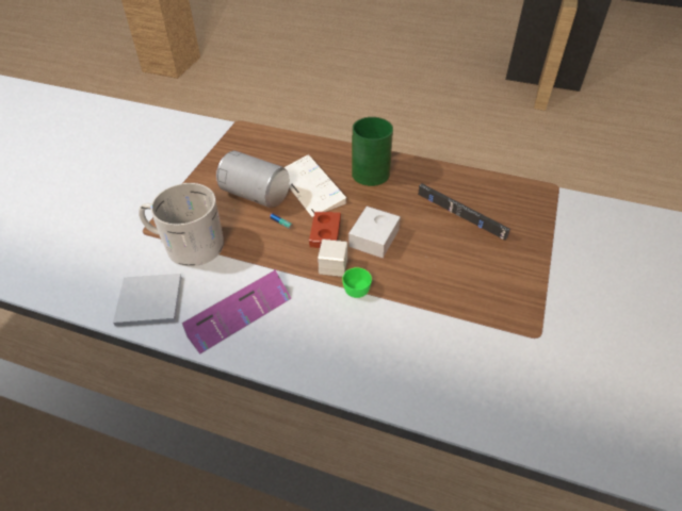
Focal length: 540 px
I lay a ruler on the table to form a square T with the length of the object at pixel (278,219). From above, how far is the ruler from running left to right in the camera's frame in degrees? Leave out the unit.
53
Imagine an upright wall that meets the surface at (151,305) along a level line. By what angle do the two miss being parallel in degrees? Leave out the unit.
90
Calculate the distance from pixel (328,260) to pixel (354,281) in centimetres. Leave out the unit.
5
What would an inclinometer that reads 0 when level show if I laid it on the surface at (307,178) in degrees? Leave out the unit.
11
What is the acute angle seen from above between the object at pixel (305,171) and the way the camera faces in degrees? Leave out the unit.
29
